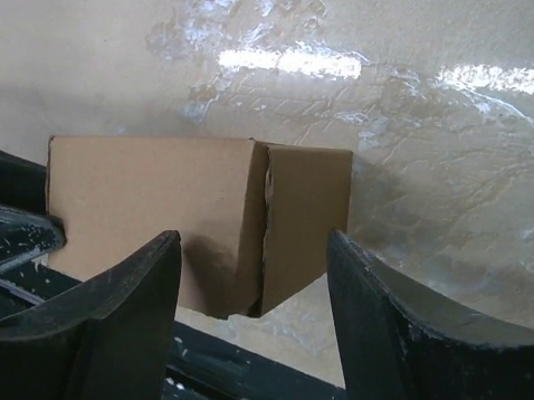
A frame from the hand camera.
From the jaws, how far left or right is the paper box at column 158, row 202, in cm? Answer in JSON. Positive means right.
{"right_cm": -3.5}

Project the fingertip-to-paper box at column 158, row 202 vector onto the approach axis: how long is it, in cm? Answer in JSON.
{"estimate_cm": 1.9}

